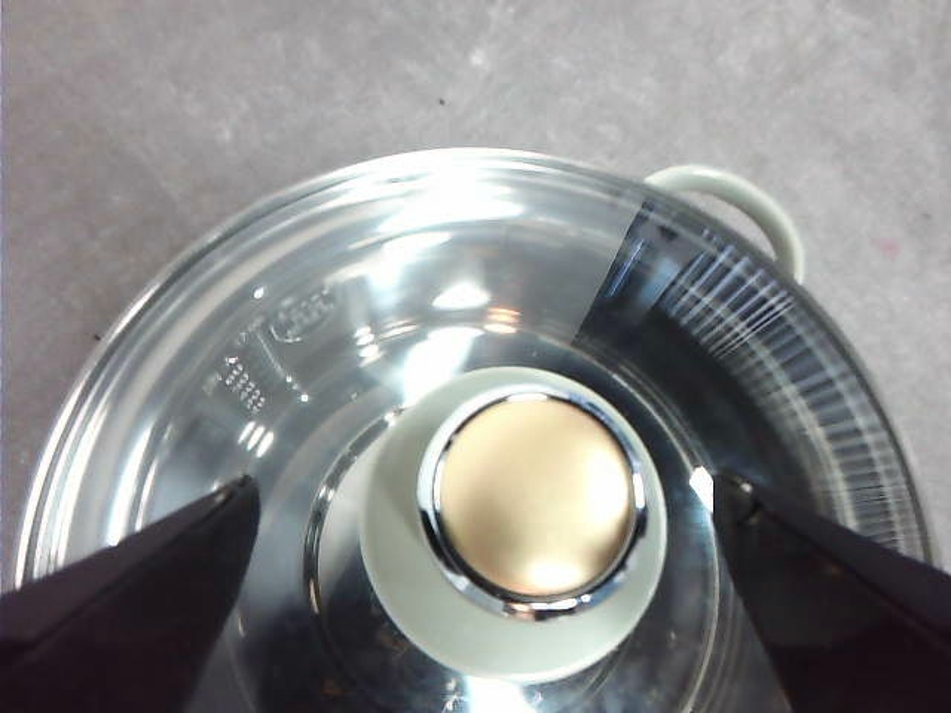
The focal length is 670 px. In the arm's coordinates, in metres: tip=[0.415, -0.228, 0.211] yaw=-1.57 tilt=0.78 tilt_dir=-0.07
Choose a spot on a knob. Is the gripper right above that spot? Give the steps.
Knob: at (531, 519)
Spot straight below the gripper: (486, 493)
Error right in the image ≈ 0.009 m
Error up in the image ≈ -0.006 m
Image right, in the arm's axes = (cos(yaw), sin(yaw)) = (cos(-1.57), sin(-1.57)) = (0.001, -1.000)
Image up, in the arm's axes = (-sin(yaw), cos(yaw)) = (1.000, 0.001)
Move = error right × image right + error up × image up = 0.009 × (0.001, -1.000) + (-0.006) × (1.000, 0.001) = (-0.006, -0.009) m
Target = tip + move = (0.415, -0.228) + (-0.006, -0.009) = (0.409, -0.237) m
Length of the move = √((-0.006)² + (-0.009)²) = 0.011 m
Lined up (within 0.02 m)? 0.011 < 0.02, so yes
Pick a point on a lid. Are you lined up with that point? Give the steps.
Lid: at (327, 327)
Spot straight below the gripper: (486, 493)
Error right in the image ≈ -0.049 m
Error up in the image ≈ 0.073 m
Image right, in the arm's axes = (cos(yaw), sin(yaw)) = (cos(-1.57), sin(-1.57)) = (0.001, -1.000)
Image up, in the arm's axes = (-sin(yaw), cos(yaw)) = (1.000, 0.001)
Move = error right × image right + error up × image up = -0.049 × (0.001, -1.000) + 0.073 × (1.000, 0.001) = (0.073, 0.049) m
Target = tip + move = (0.415, -0.228) + (0.073, 0.049) = (0.488, -0.179) m
Length of the move = √(0.073² + 0.049²) = 0.088 m
Lined up (within 0.02 m)? 0.088 ≥ 0.02, so no
